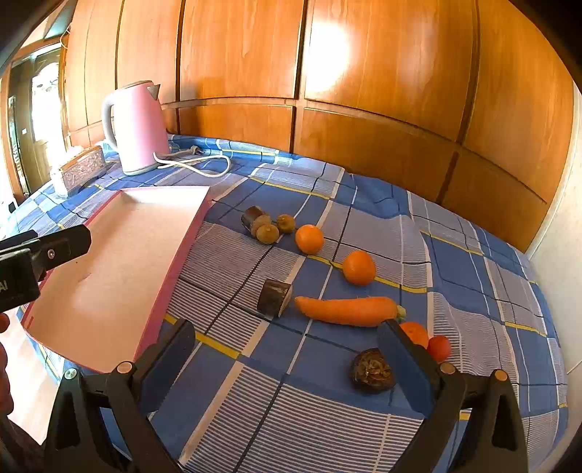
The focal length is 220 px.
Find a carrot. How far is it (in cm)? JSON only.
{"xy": [366, 311], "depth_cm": 19.5}
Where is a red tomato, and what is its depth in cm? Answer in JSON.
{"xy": [439, 345], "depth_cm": 16.5}
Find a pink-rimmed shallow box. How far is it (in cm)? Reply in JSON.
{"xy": [100, 307], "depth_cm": 17.5}
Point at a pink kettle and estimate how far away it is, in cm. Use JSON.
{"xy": [140, 135], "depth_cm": 39.8}
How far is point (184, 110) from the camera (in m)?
0.519
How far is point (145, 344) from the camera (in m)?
0.141
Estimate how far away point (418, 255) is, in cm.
28.2
